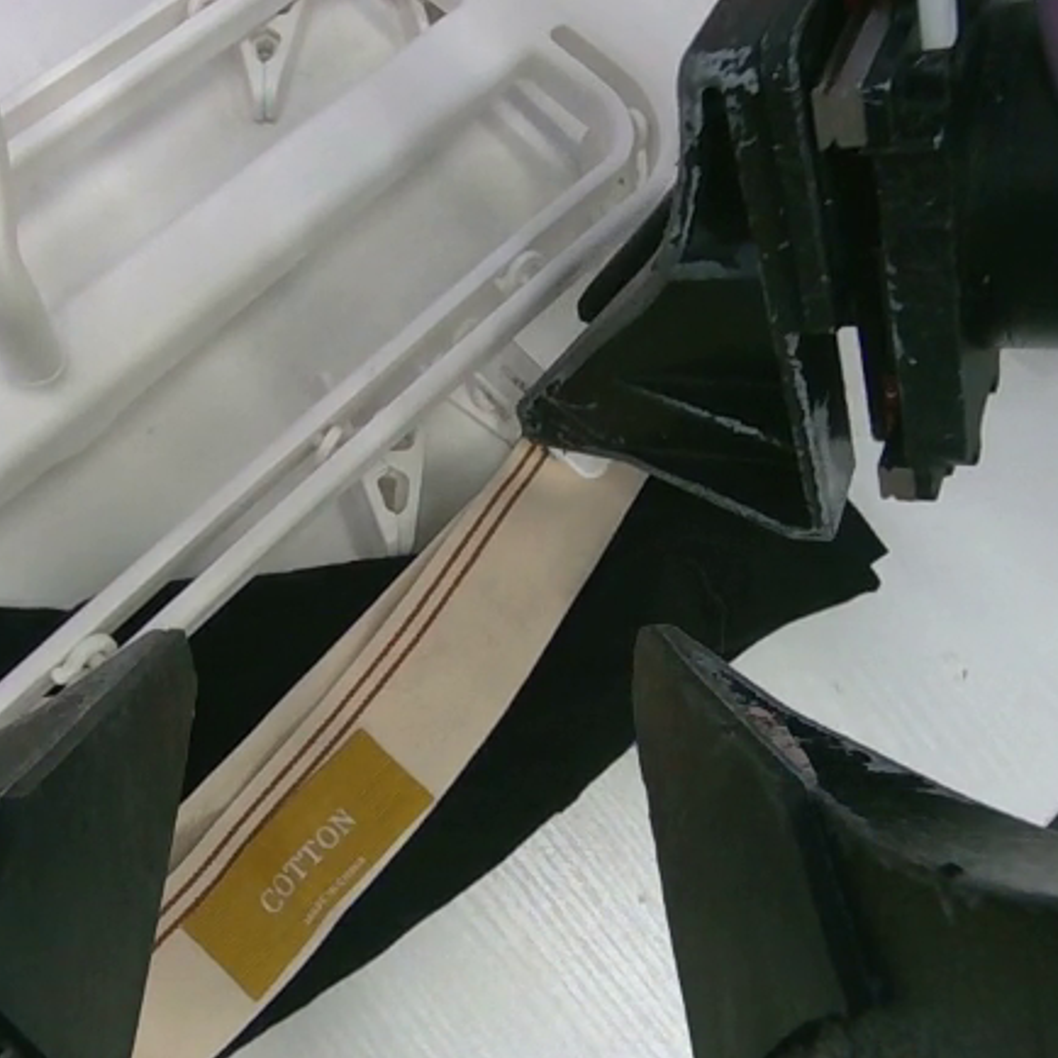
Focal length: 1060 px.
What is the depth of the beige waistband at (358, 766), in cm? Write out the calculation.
True size ≈ 4.0 cm
Edge pixels: (284, 703), (424, 821)
Apparent size = sqrt((424 - 284)^2 + (821 - 703)^2) = 183 px
Distance from the camera = focal length * true size / apparent size = 1060 * 4.0 / 183 = 23.2 cm
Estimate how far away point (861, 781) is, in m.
0.09
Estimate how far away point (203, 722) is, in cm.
24.2
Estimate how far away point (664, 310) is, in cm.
19.7
